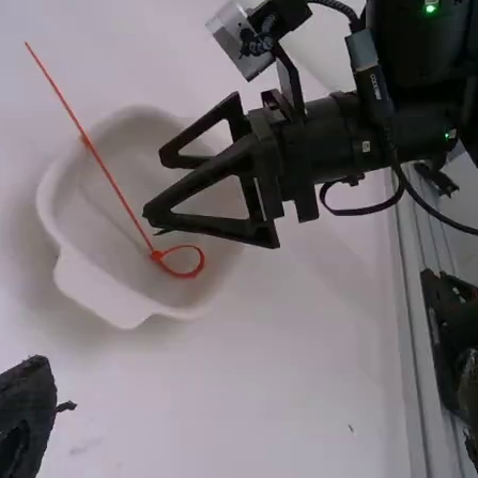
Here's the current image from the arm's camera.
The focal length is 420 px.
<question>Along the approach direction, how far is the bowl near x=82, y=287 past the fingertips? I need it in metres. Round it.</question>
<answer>0.12 meters</answer>
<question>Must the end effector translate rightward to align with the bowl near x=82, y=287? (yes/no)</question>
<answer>no</answer>
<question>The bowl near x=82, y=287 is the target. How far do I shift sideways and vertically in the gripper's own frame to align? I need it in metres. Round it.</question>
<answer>left 0.10 meters, down 0.06 meters</answer>
